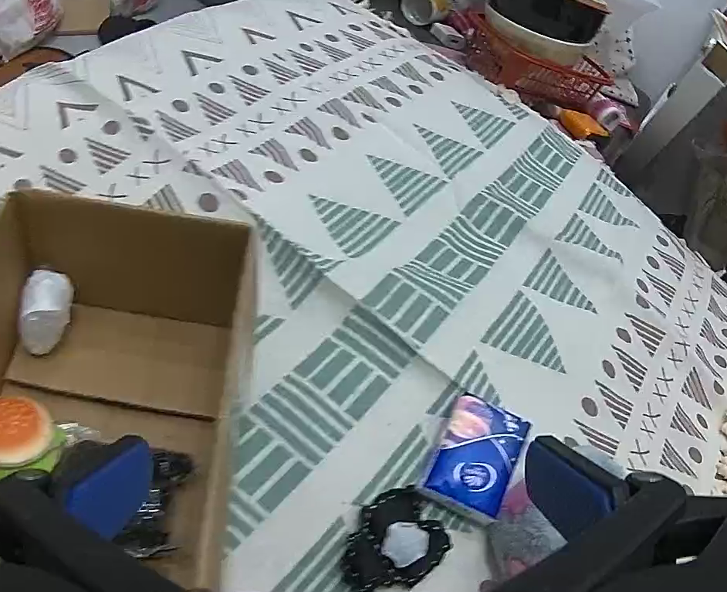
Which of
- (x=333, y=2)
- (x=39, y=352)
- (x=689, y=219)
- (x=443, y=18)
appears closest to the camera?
(x=39, y=352)

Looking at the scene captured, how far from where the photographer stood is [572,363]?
0.44m

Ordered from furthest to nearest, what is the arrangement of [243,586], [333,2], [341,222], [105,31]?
[105,31] → [333,2] → [341,222] → [243,586]

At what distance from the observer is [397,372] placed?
386 millimetres

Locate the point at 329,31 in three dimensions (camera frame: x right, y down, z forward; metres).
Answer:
(-0.038, -0.318, 0.641)

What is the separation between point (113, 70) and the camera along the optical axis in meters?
0.49

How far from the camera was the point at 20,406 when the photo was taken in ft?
0.87

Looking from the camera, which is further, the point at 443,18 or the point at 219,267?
the point at 443,18

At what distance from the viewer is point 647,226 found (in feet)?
1.94

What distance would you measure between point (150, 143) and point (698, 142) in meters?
0.90

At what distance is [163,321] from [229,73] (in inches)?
11.85

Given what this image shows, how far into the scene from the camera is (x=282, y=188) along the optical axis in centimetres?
47.1

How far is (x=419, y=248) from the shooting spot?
1.553ft

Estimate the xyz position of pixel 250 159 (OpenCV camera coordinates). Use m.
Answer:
(-0.097, -0.118, 0.483)

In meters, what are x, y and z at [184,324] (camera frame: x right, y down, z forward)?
(-0.116, 0.018, 0.363)

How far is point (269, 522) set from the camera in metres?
0.30

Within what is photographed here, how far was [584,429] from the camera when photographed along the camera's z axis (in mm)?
410

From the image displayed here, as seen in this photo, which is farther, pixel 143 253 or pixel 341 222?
pixel 341 222

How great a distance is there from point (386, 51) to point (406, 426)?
470 millimetres

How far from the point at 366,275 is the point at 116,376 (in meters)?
0.19

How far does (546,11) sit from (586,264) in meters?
0.34

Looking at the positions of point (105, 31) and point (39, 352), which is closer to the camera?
point (39, 352)

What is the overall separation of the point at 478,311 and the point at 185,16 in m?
0.47
